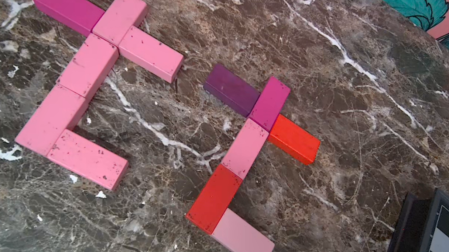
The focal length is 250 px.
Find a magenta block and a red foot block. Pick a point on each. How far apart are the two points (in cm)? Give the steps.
Magenta block: at (56, 0), depth ≈ 24.9 cm
Red foot block: at (216, 195), depth ≈ 24.9 cm
Offset in the image plane ≈ 24.3 cm
Depth offset = 24.9 - 24.9 = 0.0 cm
Total distance = √(offset in the image plane² + depth offset²) = √(24.3² + 0.0²) = 24.3 cm
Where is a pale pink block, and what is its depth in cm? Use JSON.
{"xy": [239, 237], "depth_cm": 24.5}
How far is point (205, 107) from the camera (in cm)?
28.2
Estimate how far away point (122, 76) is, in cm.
26.4
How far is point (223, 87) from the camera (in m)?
0.278
